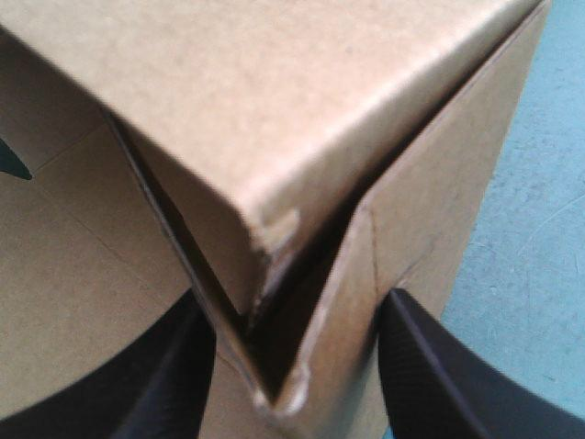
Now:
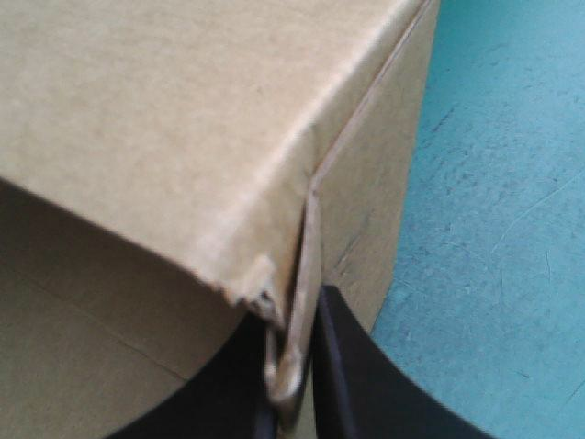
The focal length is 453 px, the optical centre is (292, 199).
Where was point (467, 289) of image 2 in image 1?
[493, 290]
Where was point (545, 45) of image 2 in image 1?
[576, 45]
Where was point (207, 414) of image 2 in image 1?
on the gripper
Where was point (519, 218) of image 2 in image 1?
[547, 220]
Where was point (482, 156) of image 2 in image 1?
[510, 157]
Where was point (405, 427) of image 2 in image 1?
on the gripper
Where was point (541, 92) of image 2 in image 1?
[572, 93]
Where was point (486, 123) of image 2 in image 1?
[514, 123]
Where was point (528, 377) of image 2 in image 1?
[554, 380]
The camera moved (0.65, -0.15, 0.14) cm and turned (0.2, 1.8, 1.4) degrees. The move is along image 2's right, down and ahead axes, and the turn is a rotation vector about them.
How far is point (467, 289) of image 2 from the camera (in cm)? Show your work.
Match in image 1: (493, 290)
Lens distortion: small
With the camera's turn undone = (493, 290) rotated by (-0.2, -1.8, -1.4) degrees = (478, 286)
Parallax in x = 478 - 467 = 11 px
Pixels from centre = 478 - 292 = 186 px
Depth = (focal length * move right - pixels from centre * move ahead) / parallax = (453 * 0.65 - 186 * 0.14) / 11 = (294.45 - 26.04) / 11 = 268.41 / 11 = 24.4 cm
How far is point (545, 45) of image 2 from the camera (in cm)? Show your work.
Match in image 1: (576, 45)
Lens distortion: small
With the camera's turn undone = (576, 45) rotated by (-0.2, -1.8, -1.4) degrees = (553, 43)
Parallax in x = 553 - 545 = 8 px, too small to triangulate
Depth ≈ 33.9 cm
